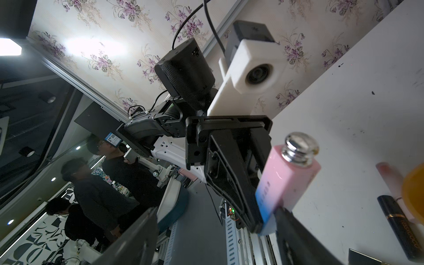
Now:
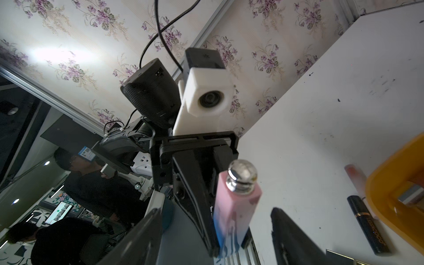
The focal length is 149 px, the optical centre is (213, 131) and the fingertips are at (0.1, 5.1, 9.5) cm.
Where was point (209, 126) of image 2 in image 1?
[245, 107]
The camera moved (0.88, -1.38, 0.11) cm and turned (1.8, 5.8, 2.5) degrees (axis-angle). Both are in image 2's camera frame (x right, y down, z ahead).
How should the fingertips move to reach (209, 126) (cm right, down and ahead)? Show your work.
Match in image 1: (245, 107)
Lens distortion: small, but non-square pixels can throw off triangulation
Estimated depth ≈ 16.6 cm
Right of the camera = (x - centre x) * depth / focal length = (209 - 213) * 16.6 / 149 = -0.4 cm
Down from the camera = (y - centre y) * depth / focal length = (126 - 131) * 16.6 / 149 = -0.6 cm
Offset = (right, down, depth) - fingertips = (-0.4, -0.6, 16.6) - (0.1, 5.1, 9.5) = (-0.5, -5.7, 7.1) cm
If I closed now, would that point be between the fingertips? no
